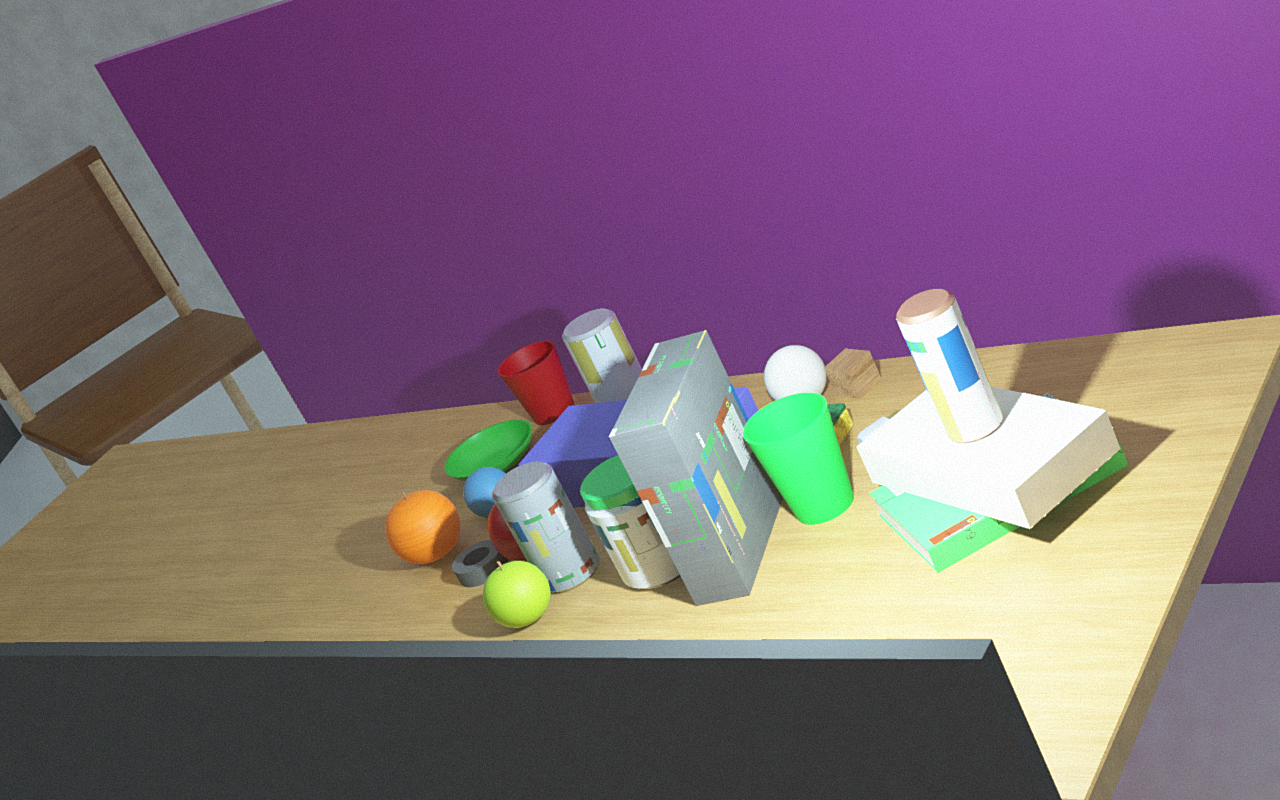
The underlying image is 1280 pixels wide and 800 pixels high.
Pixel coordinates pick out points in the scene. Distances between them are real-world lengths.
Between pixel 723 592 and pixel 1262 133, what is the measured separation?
2.684ft

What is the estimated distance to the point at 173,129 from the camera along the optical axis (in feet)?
9.464

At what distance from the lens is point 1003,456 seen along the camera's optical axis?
1.594m

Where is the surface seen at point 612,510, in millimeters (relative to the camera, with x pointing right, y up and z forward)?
(-26, -105, 1754)

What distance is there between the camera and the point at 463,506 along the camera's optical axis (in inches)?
83.95

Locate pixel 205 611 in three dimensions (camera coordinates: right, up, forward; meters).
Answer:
(-0.514, -0.250, 2.189)

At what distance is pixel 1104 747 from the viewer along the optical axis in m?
1.336

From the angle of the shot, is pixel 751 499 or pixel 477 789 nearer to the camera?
pixel 477 789

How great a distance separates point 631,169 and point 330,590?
0.734 m

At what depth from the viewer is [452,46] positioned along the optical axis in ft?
8.218

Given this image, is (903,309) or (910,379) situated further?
(910,379)

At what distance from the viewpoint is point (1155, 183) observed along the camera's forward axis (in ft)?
6.932

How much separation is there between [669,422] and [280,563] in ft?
2.475

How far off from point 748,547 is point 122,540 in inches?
43.55

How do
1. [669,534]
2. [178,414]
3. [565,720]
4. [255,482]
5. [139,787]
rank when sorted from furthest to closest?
1. [178,414]
2. [255,482]
3. [139,787]
4. [669,534]
5. [565,720]

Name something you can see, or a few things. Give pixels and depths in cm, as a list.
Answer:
- ball (481, 490): 203.9 cm
- block (852, 373): 193.3 cm

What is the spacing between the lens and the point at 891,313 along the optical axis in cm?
241.0

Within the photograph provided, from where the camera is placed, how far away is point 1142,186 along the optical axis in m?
2.123
